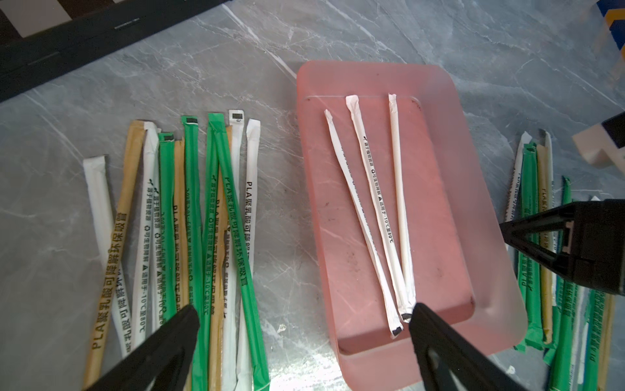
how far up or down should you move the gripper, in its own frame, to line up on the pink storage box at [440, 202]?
Down: 3.8 cm

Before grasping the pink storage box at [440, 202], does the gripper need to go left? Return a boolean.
False

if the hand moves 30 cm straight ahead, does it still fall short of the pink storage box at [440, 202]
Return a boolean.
False

